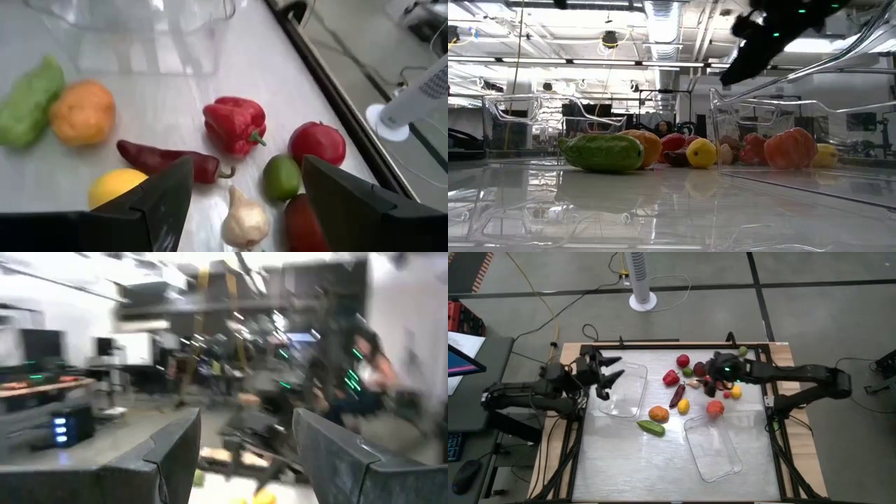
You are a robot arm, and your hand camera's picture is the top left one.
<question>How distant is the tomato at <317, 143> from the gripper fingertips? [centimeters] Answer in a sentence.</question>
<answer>Distance from the claw tips to the tomato at <317, 143> is estimated at 20.4 cm.</answer>
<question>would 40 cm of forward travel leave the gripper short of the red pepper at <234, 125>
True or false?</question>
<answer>false</answer>
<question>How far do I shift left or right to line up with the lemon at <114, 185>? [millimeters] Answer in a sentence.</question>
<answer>Centering the tool tip on the lemon at <114, 185> calls for a sideways translation of 125 mm left.</answer>
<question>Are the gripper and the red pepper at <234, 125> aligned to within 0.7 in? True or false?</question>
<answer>false</answer>
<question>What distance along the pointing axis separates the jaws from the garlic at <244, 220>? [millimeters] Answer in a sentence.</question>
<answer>The approach-axis offset between the TCP and the garlic at <244, 220> is 102 mm.</answer>
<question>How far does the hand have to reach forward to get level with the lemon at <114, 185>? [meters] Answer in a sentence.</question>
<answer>In the gripper's forward direction, the gap from the tips to the lemon at <114, 185> measures 0.102 m.</answer>
